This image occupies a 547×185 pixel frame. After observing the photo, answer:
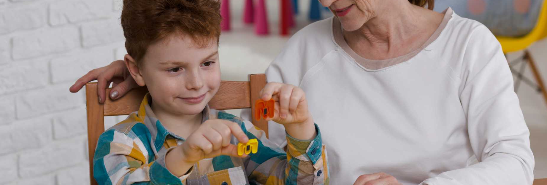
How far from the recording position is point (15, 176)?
1699mm

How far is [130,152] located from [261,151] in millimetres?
320

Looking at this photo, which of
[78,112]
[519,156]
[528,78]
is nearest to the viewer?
[519,156]

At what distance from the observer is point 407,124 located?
4.42 ft

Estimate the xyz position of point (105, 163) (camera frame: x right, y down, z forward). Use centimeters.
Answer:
(-32, 14, 110)

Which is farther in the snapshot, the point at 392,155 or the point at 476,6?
the point at 476,6

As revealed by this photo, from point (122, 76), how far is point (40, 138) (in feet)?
1.80

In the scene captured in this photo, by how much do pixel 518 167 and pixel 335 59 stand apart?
0.50 meters

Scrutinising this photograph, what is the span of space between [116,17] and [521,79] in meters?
2.62

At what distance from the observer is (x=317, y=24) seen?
1.55 meters

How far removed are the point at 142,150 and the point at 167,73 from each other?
0.55ft

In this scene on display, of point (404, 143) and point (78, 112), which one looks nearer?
point (404, 143)

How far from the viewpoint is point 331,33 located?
1.49 metres

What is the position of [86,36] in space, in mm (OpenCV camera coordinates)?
(-582, -175, 1774)

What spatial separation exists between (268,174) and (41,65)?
0.82 meters

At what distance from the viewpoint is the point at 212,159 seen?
1.27m

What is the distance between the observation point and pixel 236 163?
129 cm

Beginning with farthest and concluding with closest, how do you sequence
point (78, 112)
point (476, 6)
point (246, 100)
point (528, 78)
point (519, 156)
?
1. point (528, 78)
2. point (476, 6)
3. point (78, 112)
4. point (246, 100)
5. point (519, 156)

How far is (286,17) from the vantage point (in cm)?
543

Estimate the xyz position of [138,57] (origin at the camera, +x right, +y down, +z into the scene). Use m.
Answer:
(-0.29, -0.07, 1.20)

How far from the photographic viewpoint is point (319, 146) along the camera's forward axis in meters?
1.19

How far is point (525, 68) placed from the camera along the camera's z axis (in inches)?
157

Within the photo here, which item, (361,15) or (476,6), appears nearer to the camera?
(361,15)
